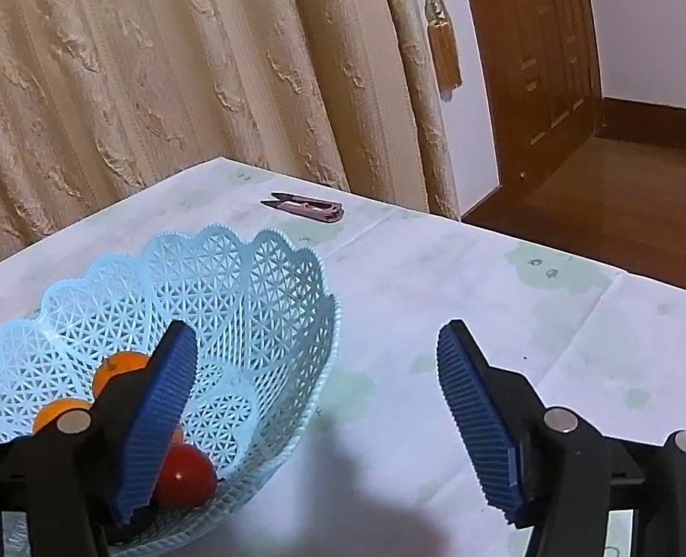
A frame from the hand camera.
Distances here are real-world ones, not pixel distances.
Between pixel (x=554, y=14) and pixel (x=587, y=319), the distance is 182 centimeters.
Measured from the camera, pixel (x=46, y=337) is 25 centimeters away.
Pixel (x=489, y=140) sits 143 centimeters from the camera.
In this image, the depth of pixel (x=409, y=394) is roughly 21 centimeters.
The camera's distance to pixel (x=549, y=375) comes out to 19 centimeters.
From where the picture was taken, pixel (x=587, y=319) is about 21 centimeters away.
